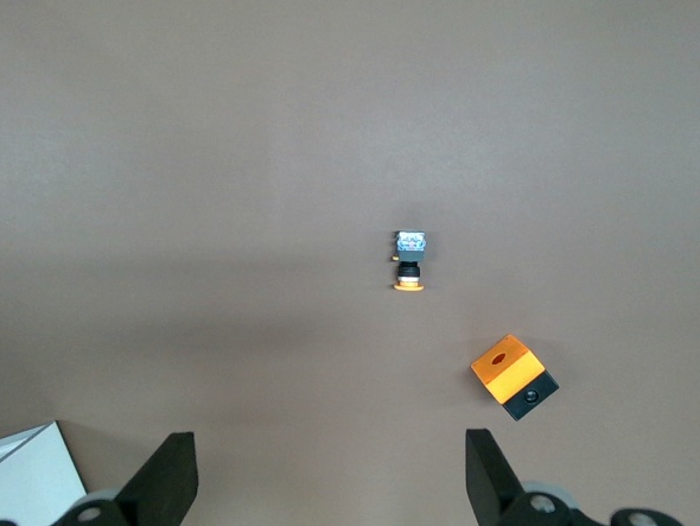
Query: From where this photo was taken, how far away is the orange square block at (x=511, y=373), in cm?
Result: ~56.1 centimeters
Query: How far is the orange-yellow cap at (x=408, y=286) from where the picture was taken, in cm?
Result: ~59.4 centimeters
Query: From this vantage point, how far off is point (x=10, y=257), in cm?
Result: ~61.5 centimeters
Query: Need depth of point (x=490, y=359) from the camera. Measure in cm.
Result: ~61.2 centimeters
